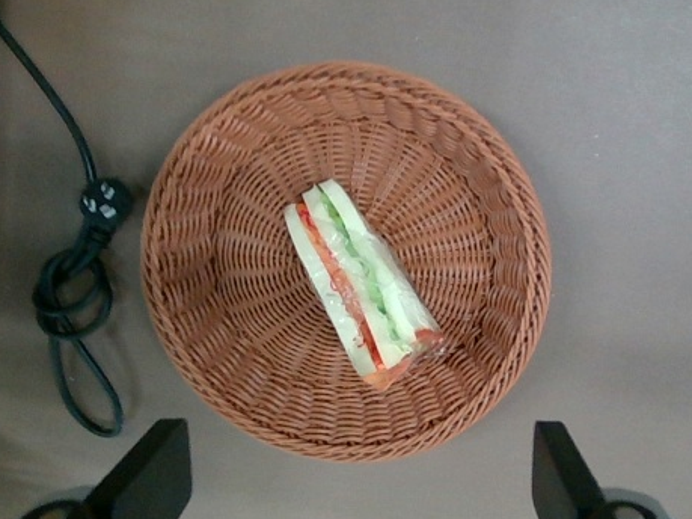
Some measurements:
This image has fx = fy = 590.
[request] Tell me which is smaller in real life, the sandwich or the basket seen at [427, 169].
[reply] sandwich
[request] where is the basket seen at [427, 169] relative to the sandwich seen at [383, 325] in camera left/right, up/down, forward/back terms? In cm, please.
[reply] 2.9 to the right / 10.4 up / 7.5 forward
